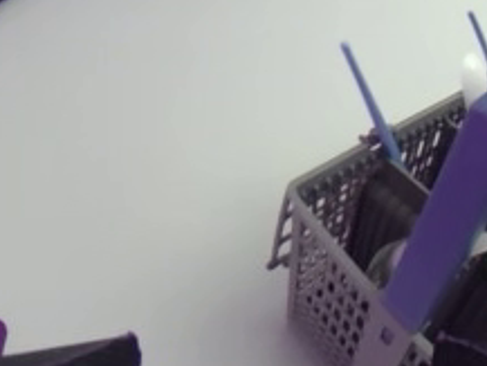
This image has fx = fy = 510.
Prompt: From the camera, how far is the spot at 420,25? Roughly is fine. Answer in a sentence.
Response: From the viewpoint of this photo, the spot at 420,25 is 0.54 metres away.

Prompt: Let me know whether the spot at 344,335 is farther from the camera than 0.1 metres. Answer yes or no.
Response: yes

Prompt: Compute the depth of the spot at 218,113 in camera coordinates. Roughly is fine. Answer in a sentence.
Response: The range from the camera to the spot at 218,113 is 0.44 metres.

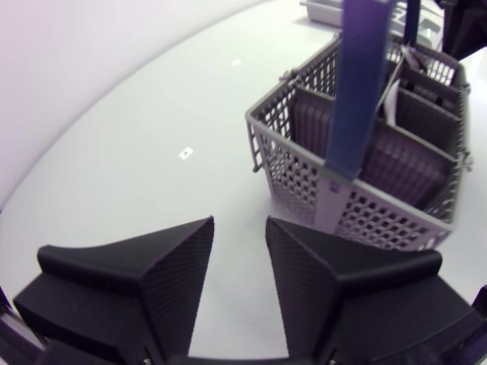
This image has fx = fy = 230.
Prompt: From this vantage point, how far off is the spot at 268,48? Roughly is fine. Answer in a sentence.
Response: From the viewpoint of this photo, the spot at 268,48 is 0.42 metres away.

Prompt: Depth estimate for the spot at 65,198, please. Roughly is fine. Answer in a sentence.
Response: The spot at 65,198 lies at roughly 0.32 metres from the camera.

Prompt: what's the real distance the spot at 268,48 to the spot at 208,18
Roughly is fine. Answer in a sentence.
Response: The 3D distance between the spot at 268,48 and the spot at 208,18 comes to 0.31 metres.

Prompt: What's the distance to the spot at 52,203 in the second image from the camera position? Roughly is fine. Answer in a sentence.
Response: Seen from the camera, the spot at 52,203 in the second image lies at a depth of 0.32 metres.

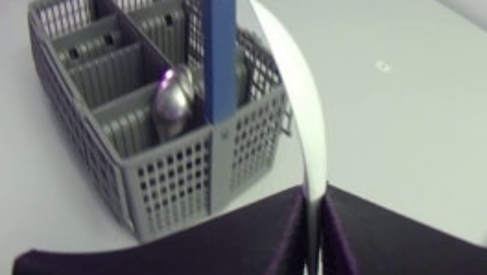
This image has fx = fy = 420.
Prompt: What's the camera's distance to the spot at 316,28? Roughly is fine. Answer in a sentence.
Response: The camera sees the spot at 316,28 at a depth of 0.57 metres.

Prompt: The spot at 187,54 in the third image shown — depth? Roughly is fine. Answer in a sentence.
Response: Measured from the camera, the spot at 187,54 in the third image shown is 0.41 metres away.

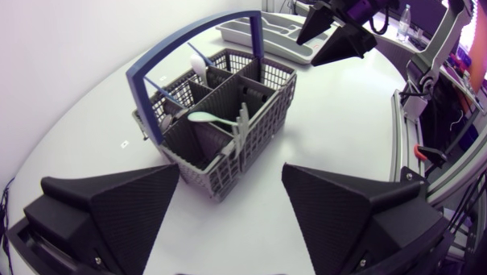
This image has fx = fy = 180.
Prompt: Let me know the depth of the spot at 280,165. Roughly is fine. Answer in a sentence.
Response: Relative to the camera, the spot at 280,165 sits at a depth of 0.30 metres.

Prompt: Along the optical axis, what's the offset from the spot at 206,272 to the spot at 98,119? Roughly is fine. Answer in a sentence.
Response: The depth of the spot at 98,119 minus the depth of the spot at 206,272 comes out to 0.18 metres.

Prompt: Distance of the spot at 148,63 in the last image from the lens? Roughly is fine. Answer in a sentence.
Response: Looking through the camera, the spot at 148,63 in the last image is about 0.13 metres away.

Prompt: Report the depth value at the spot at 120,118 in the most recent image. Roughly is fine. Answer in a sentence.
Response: The scene depth at the spot at 120,118 in the most recent image is 0.38 metres.

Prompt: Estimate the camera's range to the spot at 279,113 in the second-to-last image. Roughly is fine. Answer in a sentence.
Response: The estimated depth of the spot at 279,113 in the second-to-last image from the camera is 0.33 metres.

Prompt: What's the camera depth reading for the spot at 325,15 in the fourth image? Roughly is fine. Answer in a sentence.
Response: The scene depth at the spot at 325,15 in the fourth image is 0.25 metres.

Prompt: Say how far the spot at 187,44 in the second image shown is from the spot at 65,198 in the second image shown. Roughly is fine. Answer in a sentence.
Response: The real-world distance between the spot at 187,44 in the second image shown and the spot at 65,198 in the second image shown is approximately 0.48 metres.

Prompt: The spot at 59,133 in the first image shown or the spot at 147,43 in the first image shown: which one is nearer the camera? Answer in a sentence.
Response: The nearer to the camera, of the spot at 59,133 in the first image shown and the spot at 147,43 in the first image shown, is the spot at 59,133 in the first image shown.

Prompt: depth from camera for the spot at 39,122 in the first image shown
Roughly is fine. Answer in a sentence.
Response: From the look of it, the spot at 39,122 in the first image shown is 0.44 metres from the camera.

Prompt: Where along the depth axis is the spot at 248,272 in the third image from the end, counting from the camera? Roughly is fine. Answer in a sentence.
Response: The camera's distance to the spot at 248,272 in the third image from the end comes out to 0.21 metres.

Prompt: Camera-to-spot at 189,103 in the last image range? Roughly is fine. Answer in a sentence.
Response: The spot at 189,103 in the last image has a depth from the camera of 0.31 metres.

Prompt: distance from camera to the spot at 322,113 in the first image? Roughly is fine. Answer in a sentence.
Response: The z-distance from the camera to the spot at 322,113 in the first image is 0.43 metres.

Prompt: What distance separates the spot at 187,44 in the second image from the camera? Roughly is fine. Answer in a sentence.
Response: The z-distance from the camera to the spot at 187,44 in the second image is 0.52 metres.

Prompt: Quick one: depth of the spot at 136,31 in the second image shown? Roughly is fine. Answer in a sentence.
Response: From where the picture was taken, the spot at 136,31 in the second image shown is about 0.45 metres away.

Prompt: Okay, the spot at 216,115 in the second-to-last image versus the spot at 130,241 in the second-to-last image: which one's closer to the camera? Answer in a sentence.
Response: Of the spot at 216,115 in the second-to-last image and the spot at 130,241 in the second-to-last image, the camera is closer to the spot at 216,115 in the second-to-last image.

